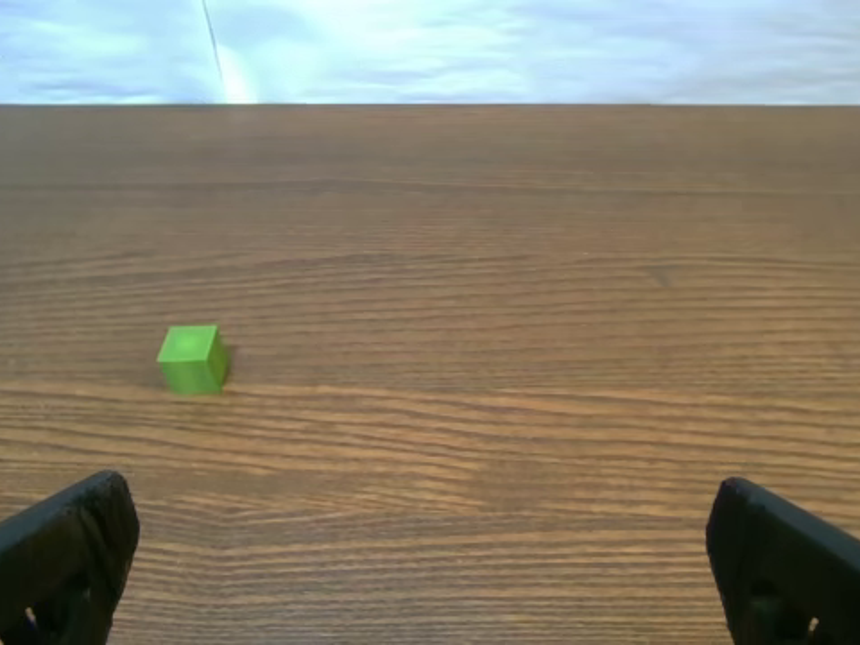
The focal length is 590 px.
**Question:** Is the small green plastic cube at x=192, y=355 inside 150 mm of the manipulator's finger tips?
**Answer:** No

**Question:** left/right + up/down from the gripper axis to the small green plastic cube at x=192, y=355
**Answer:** Left 123 mm / down 85 mm

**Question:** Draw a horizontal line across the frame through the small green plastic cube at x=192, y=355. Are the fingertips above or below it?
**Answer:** Below

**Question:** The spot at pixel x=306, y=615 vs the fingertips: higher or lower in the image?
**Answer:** Lower

